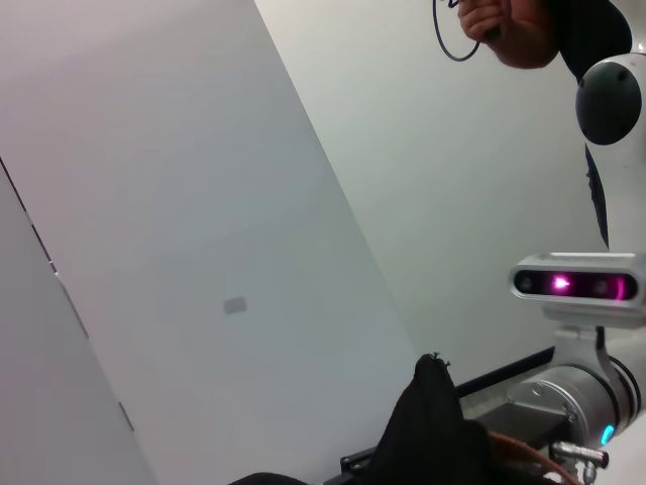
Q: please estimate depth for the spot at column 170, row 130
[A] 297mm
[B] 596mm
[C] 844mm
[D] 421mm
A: C
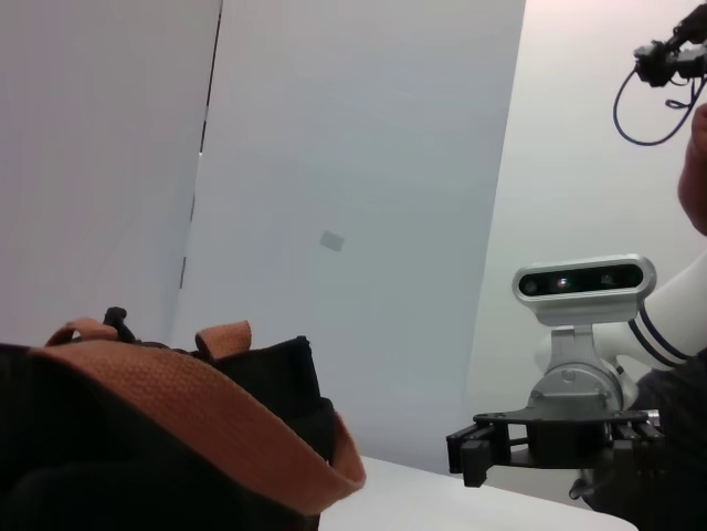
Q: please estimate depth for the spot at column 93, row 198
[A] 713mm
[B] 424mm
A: A
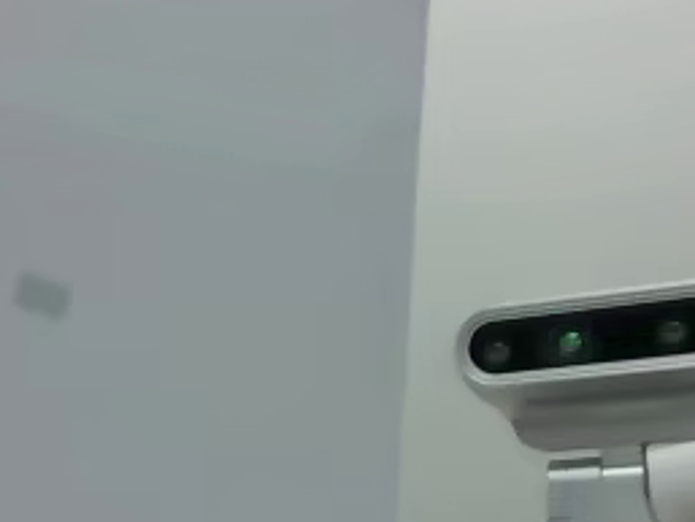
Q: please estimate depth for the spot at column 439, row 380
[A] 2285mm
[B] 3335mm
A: A
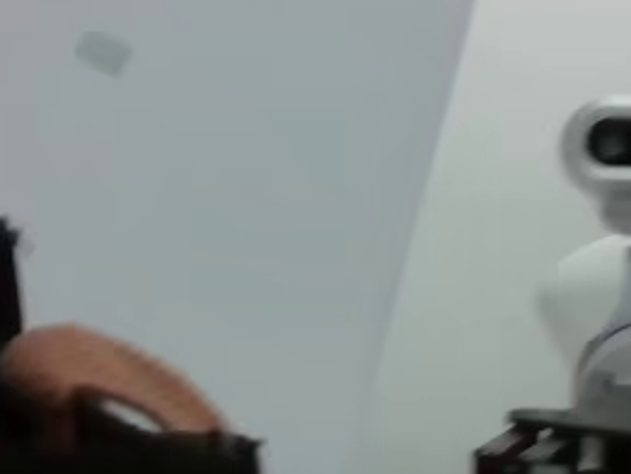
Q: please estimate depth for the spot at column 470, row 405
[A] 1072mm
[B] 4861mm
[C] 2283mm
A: C
